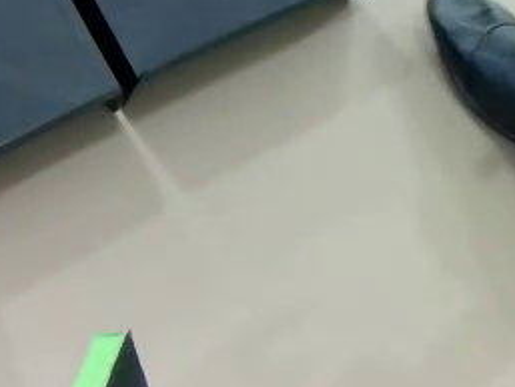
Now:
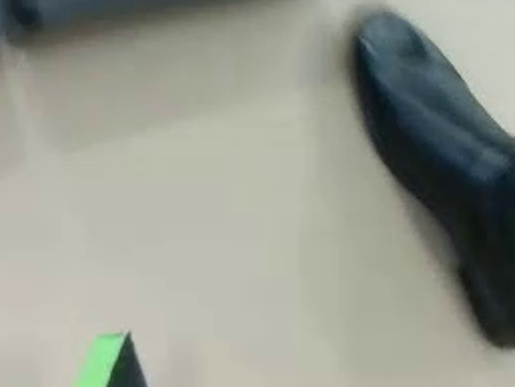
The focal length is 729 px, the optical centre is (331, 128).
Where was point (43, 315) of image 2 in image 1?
[200, 335]
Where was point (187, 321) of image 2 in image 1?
[329, 309]
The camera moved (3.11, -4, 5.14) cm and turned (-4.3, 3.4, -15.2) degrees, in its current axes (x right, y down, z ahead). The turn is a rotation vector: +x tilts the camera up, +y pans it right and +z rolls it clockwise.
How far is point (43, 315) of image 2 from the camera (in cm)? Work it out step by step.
Same point in image 1: (200, 335)
Lens distortion: too large to triangulate
Depth ≈ 38.4 cm
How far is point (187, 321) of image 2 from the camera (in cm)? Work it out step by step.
Same point in image 1: (329, 309)
Lens distortion: too large to triangulate
Depth ≈ 41.8 cm
